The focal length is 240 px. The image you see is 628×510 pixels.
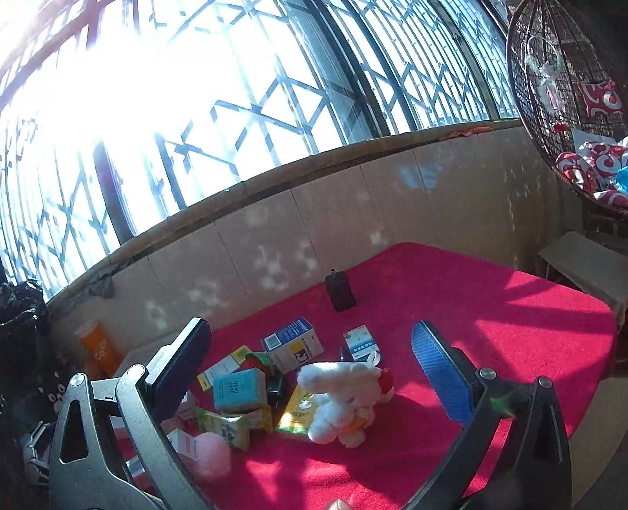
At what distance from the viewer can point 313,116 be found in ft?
2.502

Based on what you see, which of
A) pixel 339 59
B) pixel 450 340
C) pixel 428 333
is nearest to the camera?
pixel 428 333

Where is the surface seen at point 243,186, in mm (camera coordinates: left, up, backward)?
(169, 177, -575)

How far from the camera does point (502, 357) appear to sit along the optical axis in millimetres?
202

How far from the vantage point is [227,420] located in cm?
24.2

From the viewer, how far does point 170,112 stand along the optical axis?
0.609m

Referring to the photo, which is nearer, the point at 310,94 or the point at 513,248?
the point at 310,94

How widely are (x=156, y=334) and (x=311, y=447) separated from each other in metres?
0.531

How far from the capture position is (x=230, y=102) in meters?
0.672

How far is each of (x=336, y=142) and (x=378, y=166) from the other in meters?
0.269

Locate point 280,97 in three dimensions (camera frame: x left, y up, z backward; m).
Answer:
(0.108, 0.561, -0.716)

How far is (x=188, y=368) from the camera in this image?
0.269ft

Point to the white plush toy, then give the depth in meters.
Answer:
(339,399), 0.196 meters

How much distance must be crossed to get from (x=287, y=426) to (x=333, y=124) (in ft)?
2.914

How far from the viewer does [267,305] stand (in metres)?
0.604

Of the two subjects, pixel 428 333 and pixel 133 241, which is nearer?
pixel 428 333

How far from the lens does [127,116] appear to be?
0.536 m

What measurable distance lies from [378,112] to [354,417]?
0.815m
